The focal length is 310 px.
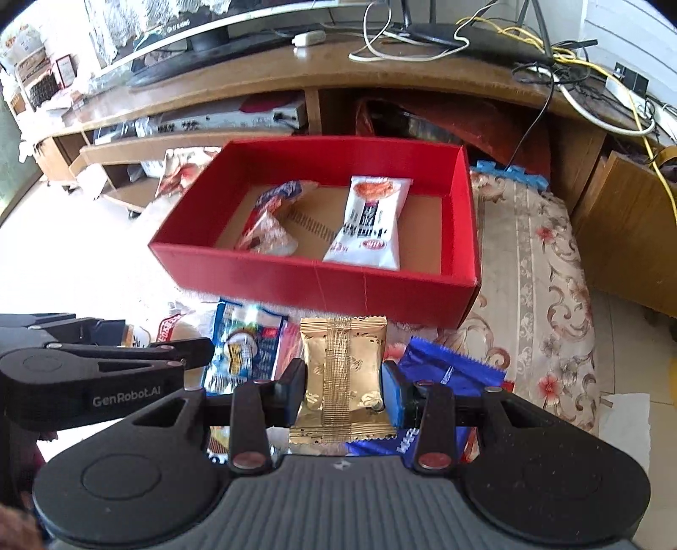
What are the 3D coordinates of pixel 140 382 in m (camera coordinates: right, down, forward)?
(-0.079, 0.035, 0.103)

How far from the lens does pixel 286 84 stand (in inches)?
12.65

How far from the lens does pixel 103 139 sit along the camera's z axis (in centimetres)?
53.2

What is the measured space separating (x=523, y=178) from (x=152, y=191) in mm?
801

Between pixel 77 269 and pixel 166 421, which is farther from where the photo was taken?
pixel 77 269

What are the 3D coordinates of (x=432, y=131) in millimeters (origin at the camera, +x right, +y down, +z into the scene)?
(139, -250, 425)

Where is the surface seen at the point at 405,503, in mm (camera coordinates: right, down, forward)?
(11, 36, 45)

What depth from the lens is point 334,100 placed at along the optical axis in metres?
0.39

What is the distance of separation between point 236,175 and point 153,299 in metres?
0.18

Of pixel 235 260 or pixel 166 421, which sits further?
pixel 235 260

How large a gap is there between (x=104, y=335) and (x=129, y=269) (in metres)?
0.20

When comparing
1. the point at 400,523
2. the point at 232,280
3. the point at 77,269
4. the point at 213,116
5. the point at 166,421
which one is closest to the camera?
the point at 400,523

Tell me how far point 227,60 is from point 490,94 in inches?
18.53

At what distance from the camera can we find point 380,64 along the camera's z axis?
31.3cm

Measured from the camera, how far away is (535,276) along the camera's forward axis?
270 millimetres

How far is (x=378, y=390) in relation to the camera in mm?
135

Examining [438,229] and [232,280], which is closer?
[232,280]

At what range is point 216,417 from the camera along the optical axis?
0.270 ft

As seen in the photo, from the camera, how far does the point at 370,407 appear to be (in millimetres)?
131

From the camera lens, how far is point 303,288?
24.4cm

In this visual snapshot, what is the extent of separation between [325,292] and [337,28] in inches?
25.90

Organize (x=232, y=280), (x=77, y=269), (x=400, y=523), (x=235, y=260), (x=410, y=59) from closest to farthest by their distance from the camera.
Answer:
(x=400, y=523)
(x=235, y=260)
(x=232, y=280)
(x=410, y=59)
(x=77, y=269)

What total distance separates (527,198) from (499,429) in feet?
1.14
